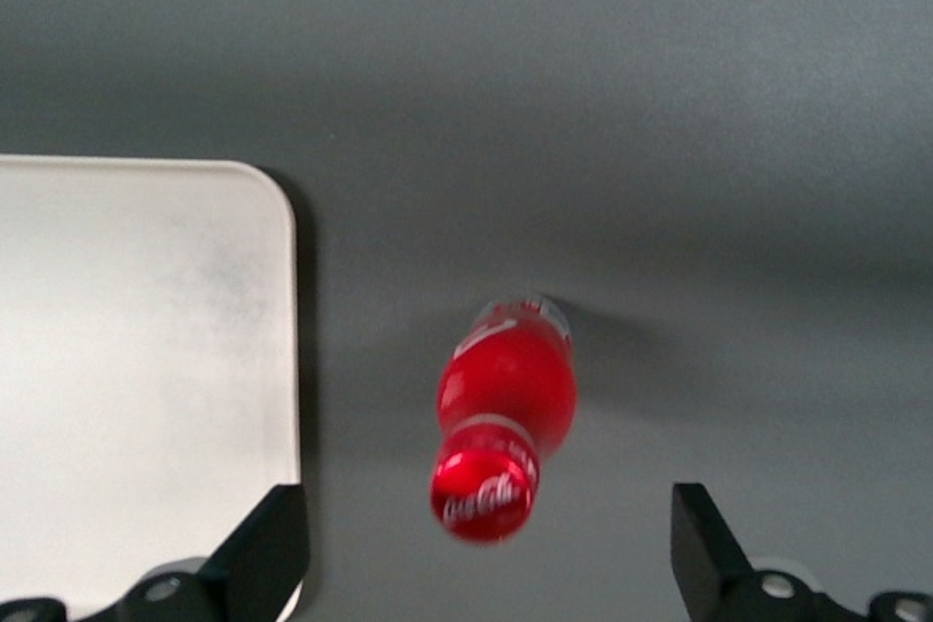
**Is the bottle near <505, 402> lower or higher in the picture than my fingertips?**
higher

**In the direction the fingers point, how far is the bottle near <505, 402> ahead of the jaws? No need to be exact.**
4 centimetres

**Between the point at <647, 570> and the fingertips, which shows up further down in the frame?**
the point at <647, 570>

